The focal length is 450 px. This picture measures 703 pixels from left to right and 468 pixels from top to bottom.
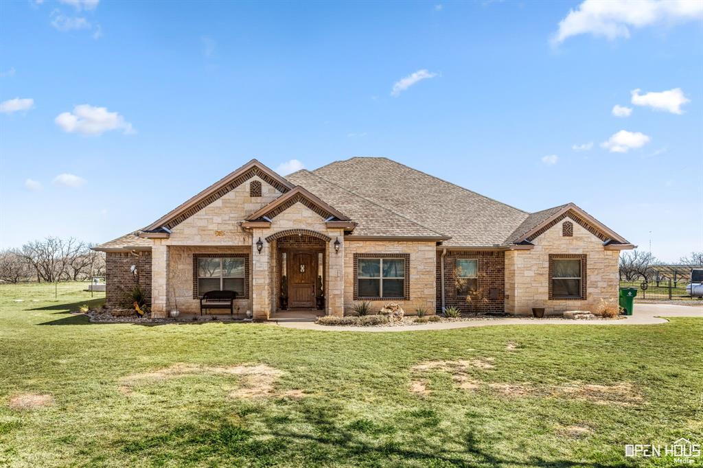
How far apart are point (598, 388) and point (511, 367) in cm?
176

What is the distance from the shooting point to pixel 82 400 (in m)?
7.00

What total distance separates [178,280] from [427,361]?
1214 cm

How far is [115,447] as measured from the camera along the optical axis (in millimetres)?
5352

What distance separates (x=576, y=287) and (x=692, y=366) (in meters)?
9.59

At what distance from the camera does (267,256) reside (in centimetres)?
1645

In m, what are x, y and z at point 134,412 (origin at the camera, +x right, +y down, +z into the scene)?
(-3.11, 2.55, 6.50)

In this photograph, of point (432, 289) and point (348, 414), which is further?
point (432, 289)

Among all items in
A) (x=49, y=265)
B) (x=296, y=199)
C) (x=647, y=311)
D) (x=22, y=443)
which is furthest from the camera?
(x=49, y=265)

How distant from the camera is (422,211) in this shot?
70.8ft

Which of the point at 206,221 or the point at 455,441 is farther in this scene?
the point at 206,221

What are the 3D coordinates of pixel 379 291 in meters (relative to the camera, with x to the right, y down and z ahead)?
(1.13, 2.27, 18.02)

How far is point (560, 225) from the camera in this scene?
1856 centimetres

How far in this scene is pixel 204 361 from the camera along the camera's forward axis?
976 cm

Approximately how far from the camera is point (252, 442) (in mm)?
5523

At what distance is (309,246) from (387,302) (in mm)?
3957

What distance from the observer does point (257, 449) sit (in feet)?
17.5

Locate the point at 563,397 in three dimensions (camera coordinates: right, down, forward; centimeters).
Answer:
(343, 265, 735)

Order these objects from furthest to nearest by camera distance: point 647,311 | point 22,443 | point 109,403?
point 647,311 > point 109,403 > point 22,443

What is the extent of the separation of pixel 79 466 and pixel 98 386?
3120mm

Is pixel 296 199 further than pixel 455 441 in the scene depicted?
Yes

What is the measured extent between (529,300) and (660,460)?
13.7m

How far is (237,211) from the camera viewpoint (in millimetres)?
17156
